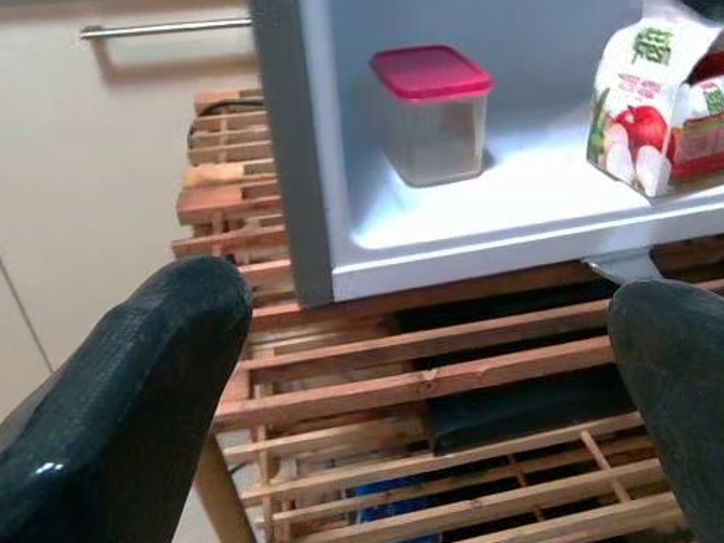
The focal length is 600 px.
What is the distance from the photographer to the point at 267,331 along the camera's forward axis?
1.149 feet

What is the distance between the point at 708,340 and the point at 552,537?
398 mm

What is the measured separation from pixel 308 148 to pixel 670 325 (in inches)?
9.01

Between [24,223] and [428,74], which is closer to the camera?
[428,74]

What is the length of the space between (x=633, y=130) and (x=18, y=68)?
61.5 cm

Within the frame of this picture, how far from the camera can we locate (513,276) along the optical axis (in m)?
0.363

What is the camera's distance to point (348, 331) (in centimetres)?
35.7

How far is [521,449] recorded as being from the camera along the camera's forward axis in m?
0.466

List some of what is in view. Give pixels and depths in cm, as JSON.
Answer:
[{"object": "red-lidded container", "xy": [429, 112], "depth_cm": 35.3}]

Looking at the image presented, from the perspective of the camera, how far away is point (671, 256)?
1.212 ft

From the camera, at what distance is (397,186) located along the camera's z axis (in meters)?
0.384

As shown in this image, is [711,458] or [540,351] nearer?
[711,458]

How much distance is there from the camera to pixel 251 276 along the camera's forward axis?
15.02 inches

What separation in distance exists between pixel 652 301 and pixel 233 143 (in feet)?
1.711

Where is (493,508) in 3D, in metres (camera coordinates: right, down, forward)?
(0.095, 0.171, 0.432)

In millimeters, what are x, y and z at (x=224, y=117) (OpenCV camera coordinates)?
(-142, -160, 615)

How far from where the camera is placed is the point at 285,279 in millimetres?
377

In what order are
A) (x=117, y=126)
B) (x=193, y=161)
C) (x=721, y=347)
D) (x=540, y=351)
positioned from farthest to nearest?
(x=117, y=126)
(x=193, y=161)
(x=540, y=351)
(x=721, y=347)
